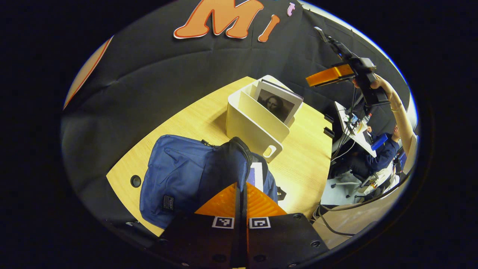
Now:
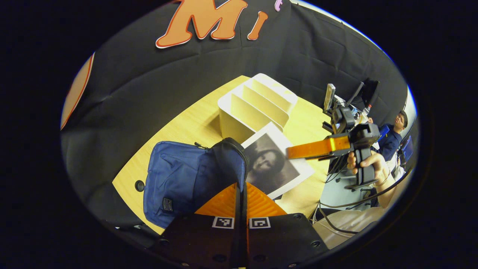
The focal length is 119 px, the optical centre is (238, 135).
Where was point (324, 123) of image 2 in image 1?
[325, 128]
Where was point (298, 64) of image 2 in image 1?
[302, 69]
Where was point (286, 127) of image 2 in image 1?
[291, 129]
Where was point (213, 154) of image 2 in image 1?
[220, 152]
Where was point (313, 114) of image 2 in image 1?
[316, 119]
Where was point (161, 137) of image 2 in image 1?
[163, 131]
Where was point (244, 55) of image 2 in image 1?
[252, 56]
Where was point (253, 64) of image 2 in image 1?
[259, 66]
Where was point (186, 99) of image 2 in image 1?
[192, 94]
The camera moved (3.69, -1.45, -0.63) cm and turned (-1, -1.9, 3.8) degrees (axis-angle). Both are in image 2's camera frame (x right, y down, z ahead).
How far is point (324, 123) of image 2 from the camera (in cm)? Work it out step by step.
In image 1: (325, 128)
Lens distortion: too large to triangulate
Depth ≈ 61.2 cm
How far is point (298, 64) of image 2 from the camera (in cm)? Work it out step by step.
In image 1: (302, 69)
Lens distortion: too large to triangulate
Depth ≈ 89.1 cm
